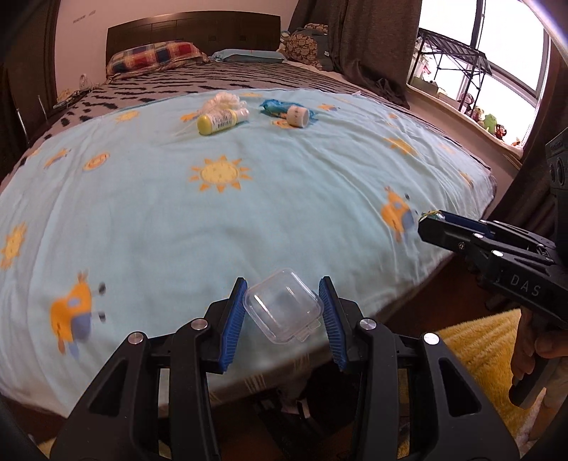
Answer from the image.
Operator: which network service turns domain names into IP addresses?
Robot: DNS
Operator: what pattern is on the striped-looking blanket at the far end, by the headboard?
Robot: black and light zebra-style stripes
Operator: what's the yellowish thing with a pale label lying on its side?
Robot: a bottle
Operator: Tell me the distance from the viewpoint to the white fluffy wad at [223, 101]. (in millimeters)
Robot: 286 mm
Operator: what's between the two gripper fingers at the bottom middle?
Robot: a small clear plastic container
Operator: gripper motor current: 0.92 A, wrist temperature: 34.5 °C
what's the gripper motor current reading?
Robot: The gripper motor current reads 0.92 A.
